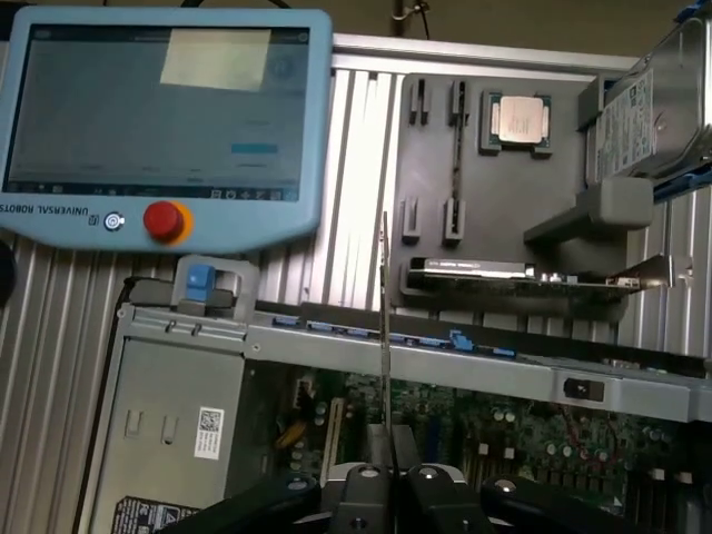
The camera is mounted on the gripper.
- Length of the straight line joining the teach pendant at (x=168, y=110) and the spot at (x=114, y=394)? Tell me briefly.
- Estimated: 266 millimeters.
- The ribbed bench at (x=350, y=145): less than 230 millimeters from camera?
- no
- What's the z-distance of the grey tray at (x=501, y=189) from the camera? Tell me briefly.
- 394 millimeters or so.
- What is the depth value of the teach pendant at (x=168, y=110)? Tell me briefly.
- Approximately 388 millimeters.
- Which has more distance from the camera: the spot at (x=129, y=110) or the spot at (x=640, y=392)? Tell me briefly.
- The spot at (x=129, y=110), by depth.
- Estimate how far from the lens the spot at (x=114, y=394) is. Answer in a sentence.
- That's 228 millimeters.
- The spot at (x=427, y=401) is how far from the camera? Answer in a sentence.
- The camera is 367 millimeters from the spot at (x=427, y=401).
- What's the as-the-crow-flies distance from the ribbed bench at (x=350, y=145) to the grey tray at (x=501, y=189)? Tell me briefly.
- Somewhere around 143 millimeters.
